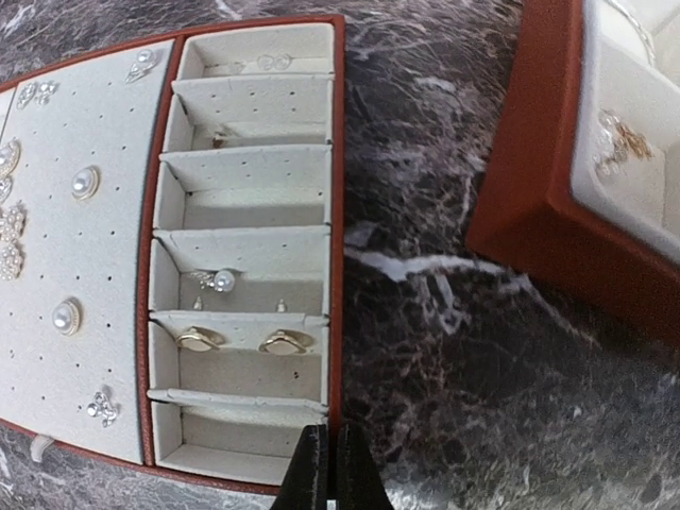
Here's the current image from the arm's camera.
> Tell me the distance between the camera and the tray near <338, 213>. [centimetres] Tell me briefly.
Roughly 9.9 centimeters from the viewpoint.
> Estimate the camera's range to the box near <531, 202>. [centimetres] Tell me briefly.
Depth: 7.1 centimeters.
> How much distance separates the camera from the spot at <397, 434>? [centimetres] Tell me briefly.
11.2 centimeters or so.
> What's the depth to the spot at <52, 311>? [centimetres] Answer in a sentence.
The spot at <52, 311> sits about 9.8 centimeters away.
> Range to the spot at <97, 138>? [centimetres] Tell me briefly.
10.5 centimeters or so.
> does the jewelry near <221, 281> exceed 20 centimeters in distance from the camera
no
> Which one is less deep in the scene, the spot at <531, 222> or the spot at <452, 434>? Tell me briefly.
Closer: the spot at <531, 222>
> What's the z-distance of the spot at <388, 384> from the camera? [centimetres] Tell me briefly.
Approximately 11.5 centimeters.
